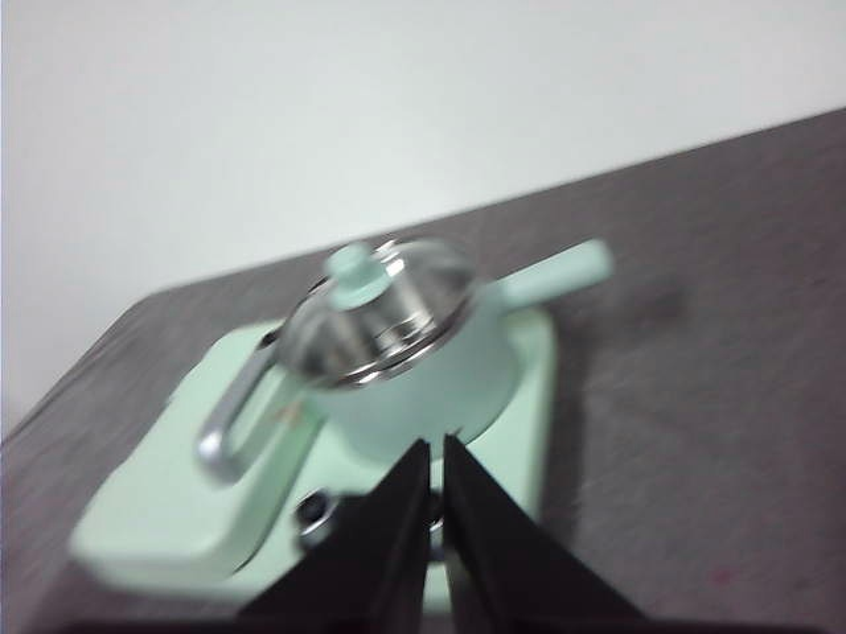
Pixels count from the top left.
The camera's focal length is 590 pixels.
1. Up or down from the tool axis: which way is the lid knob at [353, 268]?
down
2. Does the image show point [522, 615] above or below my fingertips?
below
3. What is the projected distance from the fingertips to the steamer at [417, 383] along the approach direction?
8.8 inches
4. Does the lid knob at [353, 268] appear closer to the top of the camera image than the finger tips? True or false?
true
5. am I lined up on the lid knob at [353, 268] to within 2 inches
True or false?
false
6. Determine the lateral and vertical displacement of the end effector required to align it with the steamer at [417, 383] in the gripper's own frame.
left by 0.4 inches / down by 4.0 inches
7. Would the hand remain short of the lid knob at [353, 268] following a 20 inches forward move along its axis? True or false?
false
